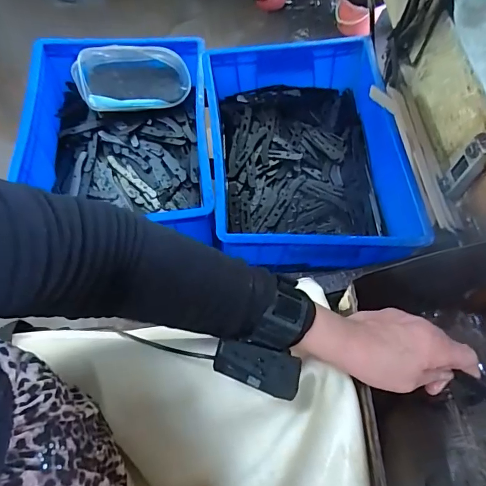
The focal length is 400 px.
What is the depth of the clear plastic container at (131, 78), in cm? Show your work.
Opposite edges: (72, 78), (190, 74)
Real span ≈ 22.0 cm
Apparent span = sqrt((190 - 72)^2 + (78 - 74)^2) = 118 px
Distance = focal length * real span / apparent span = 400 * 22.0 / 118 = 74.6 cm
